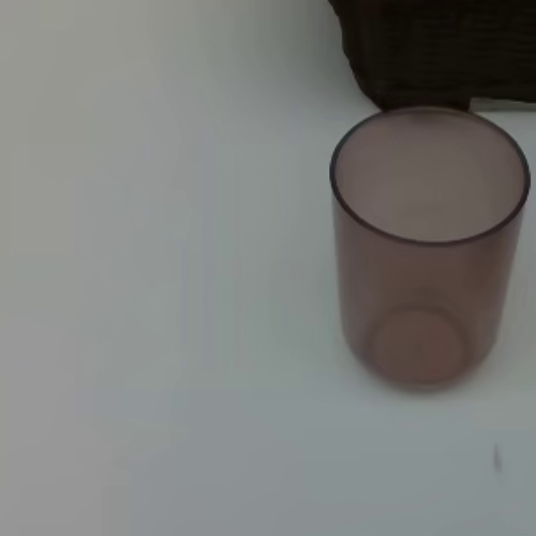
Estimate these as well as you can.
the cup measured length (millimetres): 108
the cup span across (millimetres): 62
